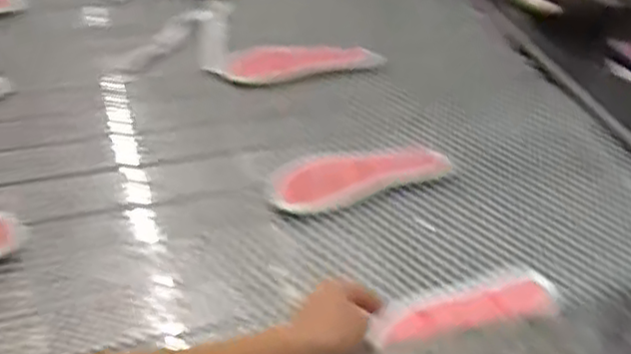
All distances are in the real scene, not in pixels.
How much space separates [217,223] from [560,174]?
17.55 inches

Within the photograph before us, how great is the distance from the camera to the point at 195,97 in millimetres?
1035

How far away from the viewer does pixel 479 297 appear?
2.441ft

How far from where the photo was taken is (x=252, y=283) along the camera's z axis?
78.0 centimetres

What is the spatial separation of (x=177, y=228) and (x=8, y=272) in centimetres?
18.8

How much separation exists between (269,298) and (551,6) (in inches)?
28.19

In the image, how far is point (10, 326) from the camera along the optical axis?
0.723 meters

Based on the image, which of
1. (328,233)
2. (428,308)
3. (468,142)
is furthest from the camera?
(468,142)

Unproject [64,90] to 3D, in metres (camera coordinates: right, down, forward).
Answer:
(-0.357, -0.123, 1.025)

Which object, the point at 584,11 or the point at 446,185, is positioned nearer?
the point at 446,185

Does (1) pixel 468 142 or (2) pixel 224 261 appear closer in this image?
(2) pixel 224 261

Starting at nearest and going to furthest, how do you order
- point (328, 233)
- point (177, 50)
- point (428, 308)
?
point (428, 308), point (328, 233), point (177, 50)

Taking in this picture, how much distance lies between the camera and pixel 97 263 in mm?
783

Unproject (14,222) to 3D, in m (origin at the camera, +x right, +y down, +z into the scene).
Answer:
(-0.340, 0.052, 0.815)

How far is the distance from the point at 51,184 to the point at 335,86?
389 mm

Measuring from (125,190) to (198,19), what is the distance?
35.6 centimetres

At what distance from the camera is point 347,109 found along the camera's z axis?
958 millimetres

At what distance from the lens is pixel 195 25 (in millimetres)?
1146

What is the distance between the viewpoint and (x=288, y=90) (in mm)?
1007

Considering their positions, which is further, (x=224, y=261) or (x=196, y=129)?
(x=196, y=129)

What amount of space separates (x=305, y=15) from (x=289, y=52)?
0.184 meters

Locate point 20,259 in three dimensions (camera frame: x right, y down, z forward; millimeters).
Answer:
(-311, 87, 759)

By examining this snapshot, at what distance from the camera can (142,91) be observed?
41.61 inches
